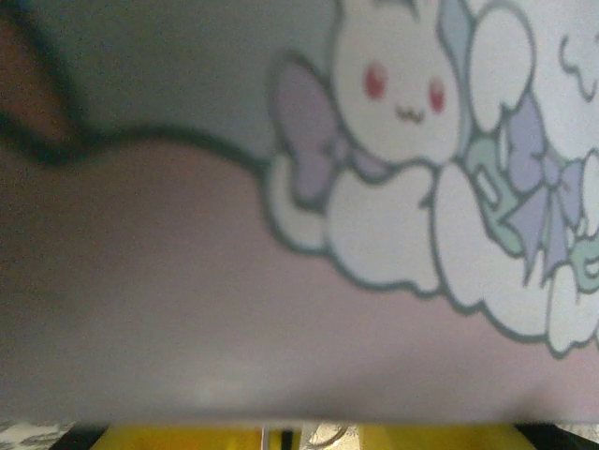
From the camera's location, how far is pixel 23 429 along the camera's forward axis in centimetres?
7.6
